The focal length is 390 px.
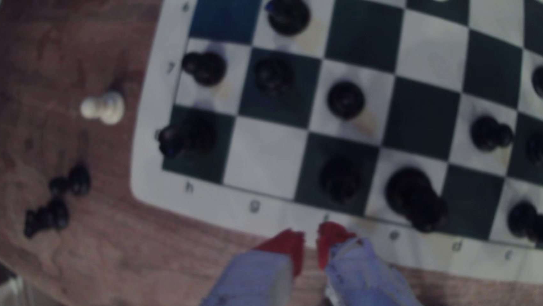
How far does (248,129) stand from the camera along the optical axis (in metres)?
0.195

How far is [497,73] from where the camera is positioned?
6.74 inches

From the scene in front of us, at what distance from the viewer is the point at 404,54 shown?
0.179m

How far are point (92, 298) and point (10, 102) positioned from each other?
0.502 ft

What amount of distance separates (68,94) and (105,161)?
0.050m

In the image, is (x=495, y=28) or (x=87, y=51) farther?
(x=87, y=51)

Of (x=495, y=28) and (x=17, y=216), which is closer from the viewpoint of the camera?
(x=495, y=28)

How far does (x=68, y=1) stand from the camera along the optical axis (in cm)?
20.4

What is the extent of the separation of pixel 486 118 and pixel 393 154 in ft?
0.177

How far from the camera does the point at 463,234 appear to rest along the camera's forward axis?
184 millimetres

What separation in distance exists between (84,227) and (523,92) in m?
0.272

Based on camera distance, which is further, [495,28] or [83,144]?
[83,144]

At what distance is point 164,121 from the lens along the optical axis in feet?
0.658

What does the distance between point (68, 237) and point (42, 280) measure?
5.9 cm

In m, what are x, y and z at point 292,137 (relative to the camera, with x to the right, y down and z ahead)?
(0.010, -0.008, 0.192)

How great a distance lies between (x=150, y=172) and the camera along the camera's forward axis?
8.07 inches

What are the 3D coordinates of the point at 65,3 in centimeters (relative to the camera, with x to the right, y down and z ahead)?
(-13.7, -9.9, 20.4)

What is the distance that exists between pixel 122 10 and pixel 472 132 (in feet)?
0.667

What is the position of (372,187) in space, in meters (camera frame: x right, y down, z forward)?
(0.050, 0.017, 0.189)

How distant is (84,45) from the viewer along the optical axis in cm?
20.4

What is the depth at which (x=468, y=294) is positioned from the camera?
0.187 meters
